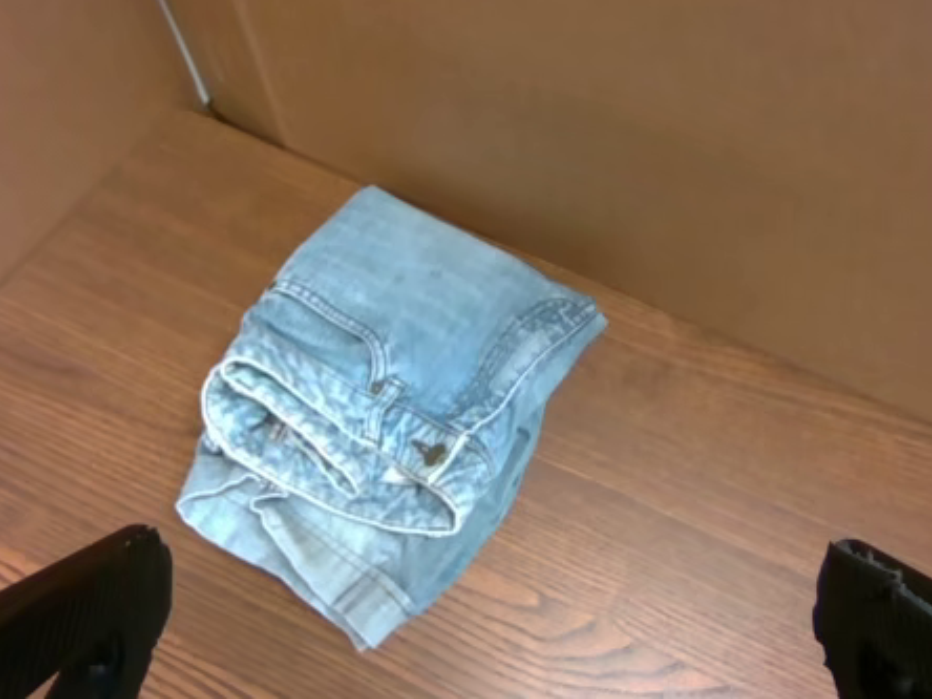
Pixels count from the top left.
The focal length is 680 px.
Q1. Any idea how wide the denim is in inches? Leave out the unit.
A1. 8.4

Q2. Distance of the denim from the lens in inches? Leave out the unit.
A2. 18.9

